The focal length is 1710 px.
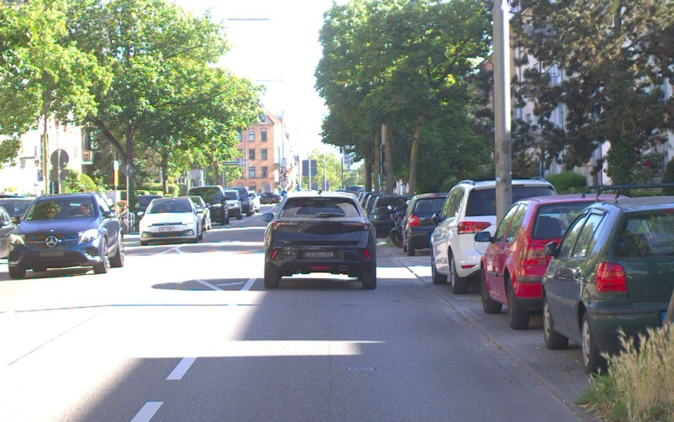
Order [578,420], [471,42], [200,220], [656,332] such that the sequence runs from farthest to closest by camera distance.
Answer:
[200,220], [471,42], [656,332], [578,420]

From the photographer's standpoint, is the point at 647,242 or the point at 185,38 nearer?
the point at 647,242

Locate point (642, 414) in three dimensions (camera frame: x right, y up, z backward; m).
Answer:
(1.90, -1.26, -10.67)

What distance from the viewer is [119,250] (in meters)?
33.6

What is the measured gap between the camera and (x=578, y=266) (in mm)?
14864

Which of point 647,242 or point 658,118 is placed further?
point 658,118

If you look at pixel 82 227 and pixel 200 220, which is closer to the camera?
pixel 82 227

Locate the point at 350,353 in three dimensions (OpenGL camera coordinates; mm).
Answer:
(125, -1360, -16504)

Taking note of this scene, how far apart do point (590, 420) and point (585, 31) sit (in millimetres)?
37848

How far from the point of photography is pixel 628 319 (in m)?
13.2

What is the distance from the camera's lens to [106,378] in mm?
14217

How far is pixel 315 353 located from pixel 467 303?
24.3 feet

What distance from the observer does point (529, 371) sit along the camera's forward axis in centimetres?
1504

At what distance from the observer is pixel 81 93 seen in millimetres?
52557

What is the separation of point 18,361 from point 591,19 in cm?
3106

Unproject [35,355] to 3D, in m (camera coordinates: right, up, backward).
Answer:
(-2.86, -1.36, -16.33)

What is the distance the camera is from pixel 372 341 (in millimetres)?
17672

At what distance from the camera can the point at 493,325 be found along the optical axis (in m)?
19.9

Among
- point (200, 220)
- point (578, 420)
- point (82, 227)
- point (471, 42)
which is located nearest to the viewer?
point (578, 420)

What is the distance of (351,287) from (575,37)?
66.0 feet

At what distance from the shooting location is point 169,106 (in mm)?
72979

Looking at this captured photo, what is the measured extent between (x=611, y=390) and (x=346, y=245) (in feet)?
47.4

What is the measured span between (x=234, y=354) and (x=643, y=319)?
4.71 metres
